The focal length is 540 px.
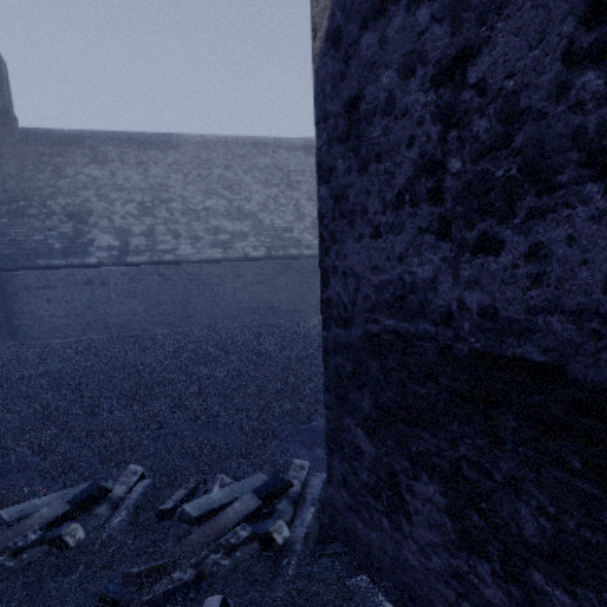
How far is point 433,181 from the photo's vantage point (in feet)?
10.5

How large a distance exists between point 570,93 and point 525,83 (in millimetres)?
288

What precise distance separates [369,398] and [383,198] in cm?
151

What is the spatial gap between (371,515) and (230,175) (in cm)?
2521

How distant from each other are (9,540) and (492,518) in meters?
4.44

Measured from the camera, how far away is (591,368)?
217 centimetres

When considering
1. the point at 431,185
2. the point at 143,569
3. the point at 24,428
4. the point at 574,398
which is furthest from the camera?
the point at 24,428

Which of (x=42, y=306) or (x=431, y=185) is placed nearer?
(x=431, y=185)

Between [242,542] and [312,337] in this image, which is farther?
[312,337]

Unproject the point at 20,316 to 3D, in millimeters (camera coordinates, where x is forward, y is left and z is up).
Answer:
(21632, 11100, -646)

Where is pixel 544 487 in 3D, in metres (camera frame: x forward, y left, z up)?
(2.44, -1.16, -0.89)

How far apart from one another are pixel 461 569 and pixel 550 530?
93 centimetres

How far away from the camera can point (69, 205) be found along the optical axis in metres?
24.2

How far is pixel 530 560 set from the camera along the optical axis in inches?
100

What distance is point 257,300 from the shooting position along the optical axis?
2455 centimetres

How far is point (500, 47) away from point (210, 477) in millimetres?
5564

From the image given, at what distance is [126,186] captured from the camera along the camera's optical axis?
25.7 metres

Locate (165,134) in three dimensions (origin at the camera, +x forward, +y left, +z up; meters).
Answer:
(29.09, 6.97, 8.27)

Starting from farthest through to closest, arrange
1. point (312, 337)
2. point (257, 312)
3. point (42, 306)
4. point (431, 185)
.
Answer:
point (257, 312) > point (42, 306) > point (312, 337) > point (431, 185)

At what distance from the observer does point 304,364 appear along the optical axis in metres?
12.6

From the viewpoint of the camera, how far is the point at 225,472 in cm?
654

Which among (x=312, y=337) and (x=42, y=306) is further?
(x=42, y=306)

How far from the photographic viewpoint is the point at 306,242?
2552cm
